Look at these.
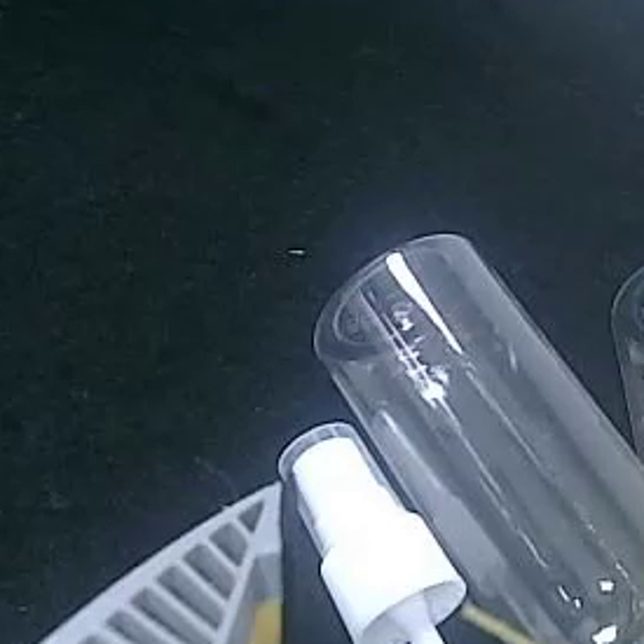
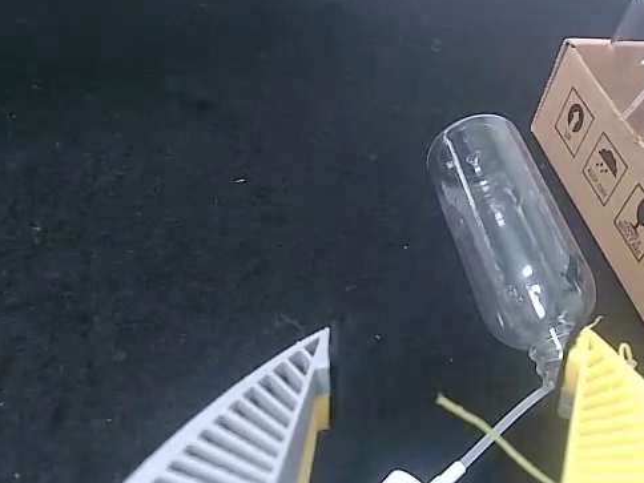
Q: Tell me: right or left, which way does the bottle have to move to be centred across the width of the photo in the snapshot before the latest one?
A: Left.
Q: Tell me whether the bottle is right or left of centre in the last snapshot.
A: Right.
